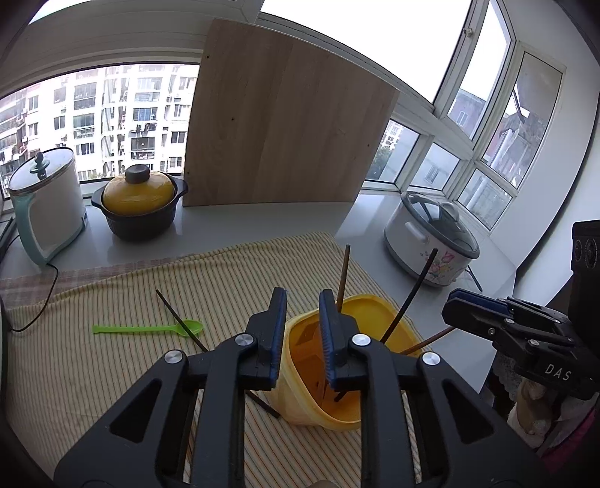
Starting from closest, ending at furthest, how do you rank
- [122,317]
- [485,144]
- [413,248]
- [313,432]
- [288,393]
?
[288,393] < [313,432] < [122,317] < [413,248] < [485,144]

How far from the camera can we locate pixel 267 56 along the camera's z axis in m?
0.350

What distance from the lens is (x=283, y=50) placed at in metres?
0.354

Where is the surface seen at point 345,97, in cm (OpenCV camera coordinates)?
(11.4, -35.1, 49.7)

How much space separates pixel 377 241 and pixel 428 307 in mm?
235

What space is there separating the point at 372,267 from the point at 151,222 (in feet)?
1.582

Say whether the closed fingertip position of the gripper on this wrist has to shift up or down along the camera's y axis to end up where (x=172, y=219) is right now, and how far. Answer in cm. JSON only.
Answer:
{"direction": "up", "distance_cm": 6.9}

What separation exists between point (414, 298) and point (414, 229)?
6.48 inches

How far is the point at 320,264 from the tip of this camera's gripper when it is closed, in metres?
0.344

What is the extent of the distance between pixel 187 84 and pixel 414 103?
72.0 cm

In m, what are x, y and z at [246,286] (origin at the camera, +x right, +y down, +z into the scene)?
(-0.090, 0.083, 0.371)

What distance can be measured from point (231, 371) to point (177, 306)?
0.957ft

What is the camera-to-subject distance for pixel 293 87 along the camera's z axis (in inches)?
16.70

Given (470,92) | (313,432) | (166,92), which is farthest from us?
(470,92)

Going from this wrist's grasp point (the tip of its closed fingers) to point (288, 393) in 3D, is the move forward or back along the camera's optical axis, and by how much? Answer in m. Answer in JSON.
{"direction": "forward", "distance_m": 0.045}

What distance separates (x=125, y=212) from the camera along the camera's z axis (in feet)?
0.990

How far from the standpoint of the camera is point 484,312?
0.106 m

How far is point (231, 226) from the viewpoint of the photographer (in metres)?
0.480

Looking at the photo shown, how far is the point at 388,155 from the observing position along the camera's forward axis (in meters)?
0.909

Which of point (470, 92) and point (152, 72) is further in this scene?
point (470, 92)

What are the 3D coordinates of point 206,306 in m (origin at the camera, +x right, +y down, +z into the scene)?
(-0.142, 0.104, 0.317)

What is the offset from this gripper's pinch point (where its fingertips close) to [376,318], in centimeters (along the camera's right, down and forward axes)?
(9.1, 6.3, 12.3)

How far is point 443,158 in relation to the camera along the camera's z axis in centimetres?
117.4

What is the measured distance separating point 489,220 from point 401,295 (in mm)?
1404

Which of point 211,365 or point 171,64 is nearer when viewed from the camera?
point 211,365

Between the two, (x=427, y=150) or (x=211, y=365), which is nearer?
(x=211, y=365)

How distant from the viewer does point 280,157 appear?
1.737 feet
